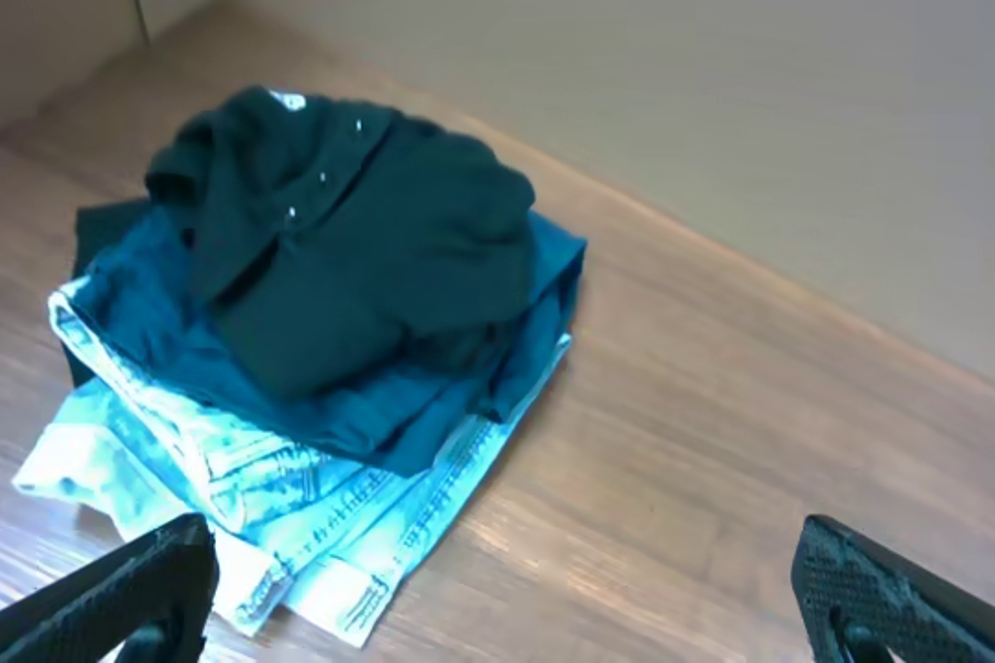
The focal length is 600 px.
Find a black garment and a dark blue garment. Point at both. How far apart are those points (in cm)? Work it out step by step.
Black garment: at (347, 209), depth ~ 35.1 cm
Dark blue garment: at (380, 420), depth ~ 32.0 cm
Offset across the image ~ 12.3 cm
Depth offset = 35.1 - 32.0 = 3.1 cm
Distance = sqrt(offset across the image**2 + depth offset**2) = sqrt(12.3**2 + 3.1**2) = 12.7 cm
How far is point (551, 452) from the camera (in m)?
0.445
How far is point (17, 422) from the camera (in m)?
0.365
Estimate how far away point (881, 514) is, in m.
0.489
